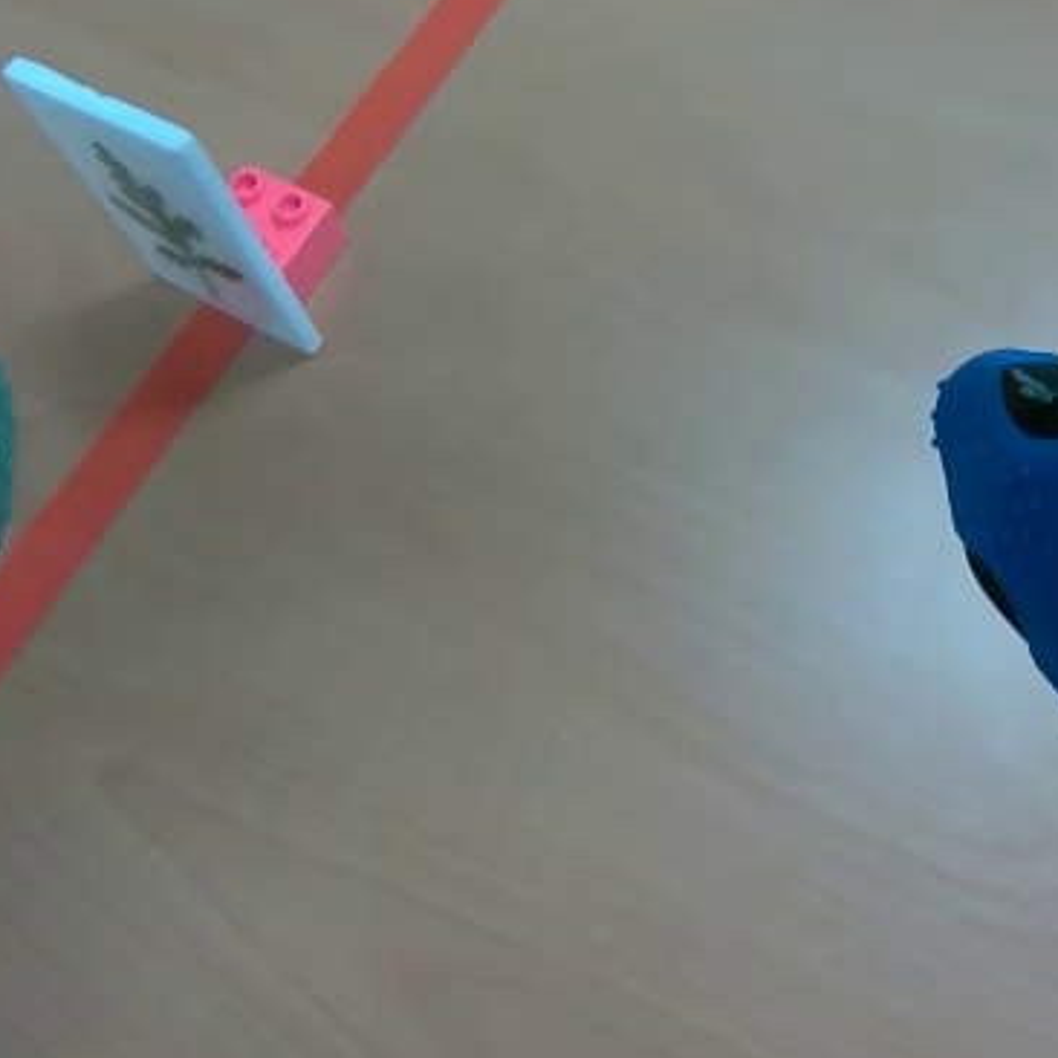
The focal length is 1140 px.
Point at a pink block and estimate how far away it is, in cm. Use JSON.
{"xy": [299, 226], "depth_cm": 31.4}
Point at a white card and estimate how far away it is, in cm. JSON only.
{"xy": [145, 169], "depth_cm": 26.1}
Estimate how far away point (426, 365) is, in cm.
31.6
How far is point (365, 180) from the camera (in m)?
0.345
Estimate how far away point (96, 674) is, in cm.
28.7
